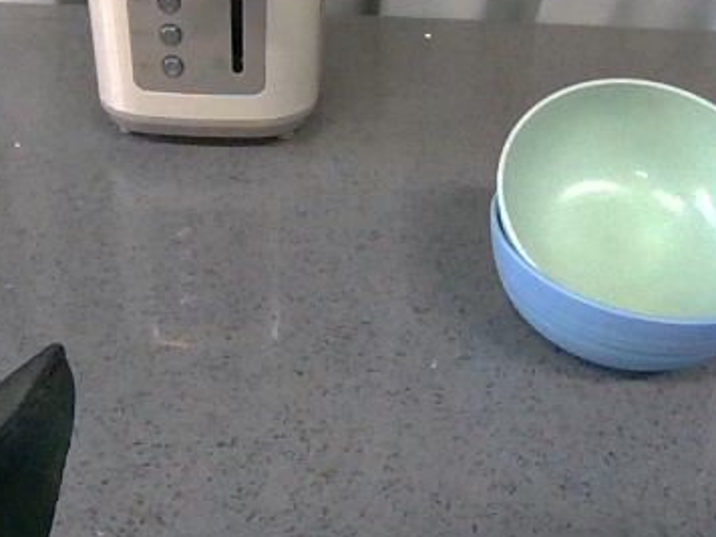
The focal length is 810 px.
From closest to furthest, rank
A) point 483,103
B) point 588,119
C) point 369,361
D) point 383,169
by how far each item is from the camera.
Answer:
point 369,361 < point 588,119 < point 383,169 < point 483,103

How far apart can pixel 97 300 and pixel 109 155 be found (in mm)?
153

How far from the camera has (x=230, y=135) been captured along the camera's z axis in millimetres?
522

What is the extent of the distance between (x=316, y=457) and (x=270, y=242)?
0.155 metres

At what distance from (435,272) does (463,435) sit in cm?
11.4

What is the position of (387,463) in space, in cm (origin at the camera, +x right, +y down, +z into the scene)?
(1.1, 7.8, 33.2)

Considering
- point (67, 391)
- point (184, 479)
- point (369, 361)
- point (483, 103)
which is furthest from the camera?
point (483, 103)

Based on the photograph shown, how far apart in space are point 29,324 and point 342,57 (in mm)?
397

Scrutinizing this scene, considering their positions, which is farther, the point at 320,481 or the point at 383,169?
the point at 383,169

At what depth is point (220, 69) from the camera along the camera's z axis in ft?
1.602

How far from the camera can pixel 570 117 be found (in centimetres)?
41.0

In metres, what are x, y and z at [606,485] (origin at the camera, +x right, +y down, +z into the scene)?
(0.099, 0.086, 0.331)

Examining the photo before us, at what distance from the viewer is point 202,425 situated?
341 millimetres

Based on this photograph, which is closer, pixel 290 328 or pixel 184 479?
pixel 184 479

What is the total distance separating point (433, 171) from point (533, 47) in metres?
0.271

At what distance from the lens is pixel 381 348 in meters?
0.386

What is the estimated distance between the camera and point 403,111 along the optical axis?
1.967 ft

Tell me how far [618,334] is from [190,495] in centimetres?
18.6

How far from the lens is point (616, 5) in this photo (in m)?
0.772

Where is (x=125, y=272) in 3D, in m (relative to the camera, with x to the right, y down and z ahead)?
(-0.123, 0.002, 0.421)

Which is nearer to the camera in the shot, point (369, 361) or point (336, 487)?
point (336, 487)

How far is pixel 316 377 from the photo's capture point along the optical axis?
14.50 inches

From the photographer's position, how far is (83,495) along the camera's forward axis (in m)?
0.308
